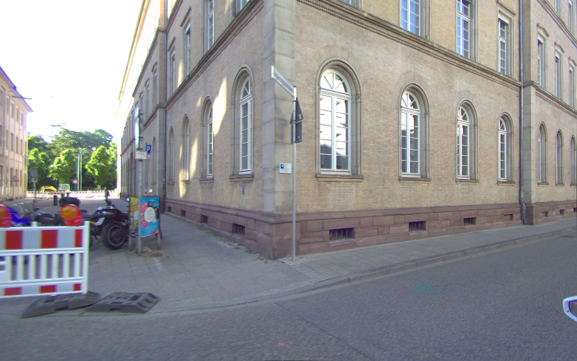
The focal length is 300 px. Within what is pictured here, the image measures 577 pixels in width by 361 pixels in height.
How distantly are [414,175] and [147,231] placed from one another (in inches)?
298

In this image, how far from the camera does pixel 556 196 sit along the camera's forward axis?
52.1 ft

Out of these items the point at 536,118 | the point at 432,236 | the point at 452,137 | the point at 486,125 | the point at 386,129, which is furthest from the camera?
the point at 536,118

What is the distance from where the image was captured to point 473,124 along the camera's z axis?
36.6 ft

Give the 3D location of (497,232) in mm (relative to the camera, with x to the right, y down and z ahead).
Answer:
(6926, 1604, 9894)

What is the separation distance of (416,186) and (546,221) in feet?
28.3

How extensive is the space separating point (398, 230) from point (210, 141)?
6.68 meters

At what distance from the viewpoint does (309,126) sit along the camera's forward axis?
22.9 feet

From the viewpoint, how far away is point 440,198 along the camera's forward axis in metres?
9.91

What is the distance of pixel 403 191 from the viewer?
8.86 metres

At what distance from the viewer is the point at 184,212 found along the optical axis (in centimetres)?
1242

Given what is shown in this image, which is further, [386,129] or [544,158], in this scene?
[544,158]

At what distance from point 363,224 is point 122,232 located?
6.17 metres

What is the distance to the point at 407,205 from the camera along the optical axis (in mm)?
8945

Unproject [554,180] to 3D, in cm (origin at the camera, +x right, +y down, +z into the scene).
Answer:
(1375, -9, 1545)

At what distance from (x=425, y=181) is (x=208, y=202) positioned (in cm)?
718

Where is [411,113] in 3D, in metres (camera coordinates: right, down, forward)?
(4.02, -2.20, 9.86)

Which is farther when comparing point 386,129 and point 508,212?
point 508,212

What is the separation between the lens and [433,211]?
9.54 metres

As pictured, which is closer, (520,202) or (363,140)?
(363,140)

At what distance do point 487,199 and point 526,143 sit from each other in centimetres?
365

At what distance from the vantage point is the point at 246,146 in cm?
811

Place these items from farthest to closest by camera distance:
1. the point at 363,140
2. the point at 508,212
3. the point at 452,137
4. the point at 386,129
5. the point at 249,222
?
the point at 508,212, the point at 452,137, the point at 386,129, the point at 363,140, the point at 249,222
